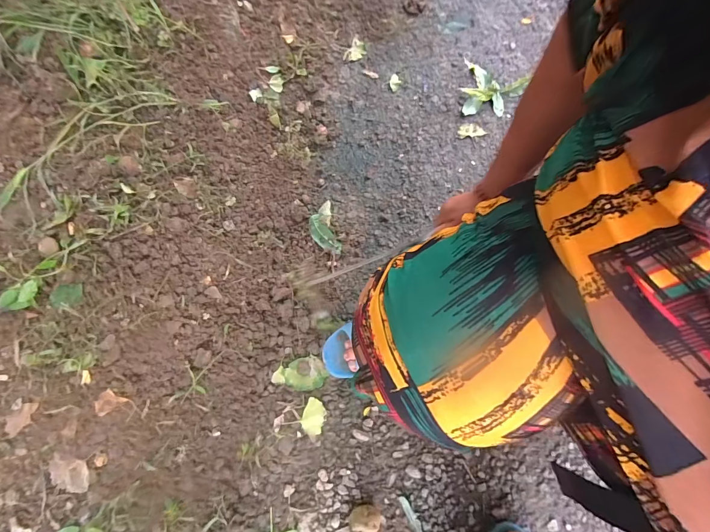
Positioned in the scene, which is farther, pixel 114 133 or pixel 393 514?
pixel 114 133

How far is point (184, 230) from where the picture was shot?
58.9 centimetres

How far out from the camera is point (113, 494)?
492 mm

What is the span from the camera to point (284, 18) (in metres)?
0.750

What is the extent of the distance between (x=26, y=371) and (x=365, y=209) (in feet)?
1.886

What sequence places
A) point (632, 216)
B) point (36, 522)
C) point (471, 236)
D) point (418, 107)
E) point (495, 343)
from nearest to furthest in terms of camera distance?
point (632, 216), point (495, 343), point (471, 236), point (36, 522), point (418, 107)

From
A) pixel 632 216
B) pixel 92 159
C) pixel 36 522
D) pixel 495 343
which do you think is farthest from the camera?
pixel 92 159

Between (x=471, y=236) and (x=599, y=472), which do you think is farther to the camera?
(x=599, y=472)

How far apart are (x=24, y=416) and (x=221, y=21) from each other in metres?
0.750

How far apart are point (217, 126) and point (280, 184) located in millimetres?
162

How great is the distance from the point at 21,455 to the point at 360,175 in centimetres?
67.9

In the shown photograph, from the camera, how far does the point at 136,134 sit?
591 mm

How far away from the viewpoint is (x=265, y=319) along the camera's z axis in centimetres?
58.2

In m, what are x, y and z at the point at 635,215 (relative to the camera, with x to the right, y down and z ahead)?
(0.115, -0.021, 0.141)

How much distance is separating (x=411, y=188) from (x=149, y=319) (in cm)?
51.8

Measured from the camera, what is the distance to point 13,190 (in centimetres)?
52.4

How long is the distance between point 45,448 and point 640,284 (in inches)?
27.18

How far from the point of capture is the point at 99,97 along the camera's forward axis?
583mm

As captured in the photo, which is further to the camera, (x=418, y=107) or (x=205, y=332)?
(x=418, y=107)

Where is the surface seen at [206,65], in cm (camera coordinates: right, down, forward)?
(-28.6, -38.7, 66.7)

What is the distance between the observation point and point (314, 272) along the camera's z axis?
0.621 meters

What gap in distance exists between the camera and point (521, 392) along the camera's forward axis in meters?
0.167

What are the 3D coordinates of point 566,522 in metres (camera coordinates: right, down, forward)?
(0.313, 0.379, 0.511)
